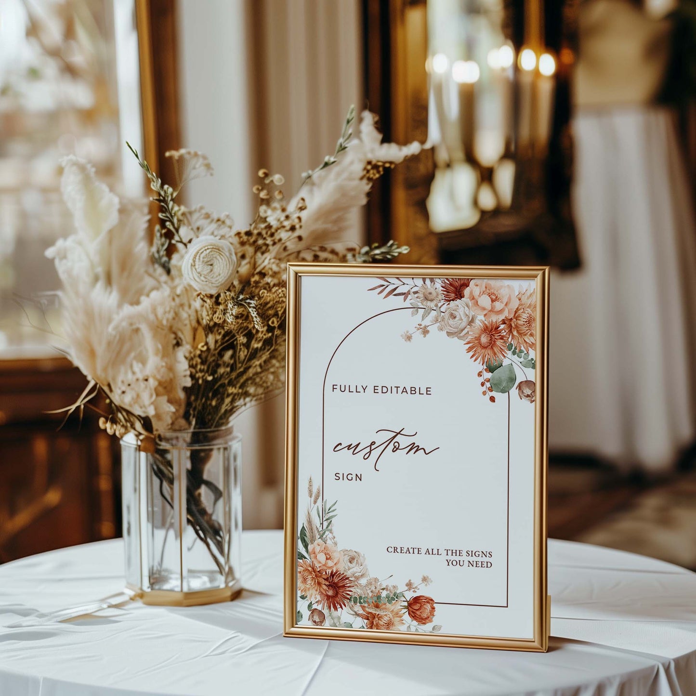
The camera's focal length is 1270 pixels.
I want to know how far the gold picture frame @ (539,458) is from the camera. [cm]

Looks like 95.6cm.

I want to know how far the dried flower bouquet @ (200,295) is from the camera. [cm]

Looks like 102.0cm.

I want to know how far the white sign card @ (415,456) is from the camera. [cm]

Looks like 97.7cm.

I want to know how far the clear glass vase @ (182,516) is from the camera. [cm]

Looks like 105.7cm.

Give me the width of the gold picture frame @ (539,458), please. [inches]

That'd be about 7.8in.

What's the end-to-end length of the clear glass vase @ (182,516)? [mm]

Probably 146mm.

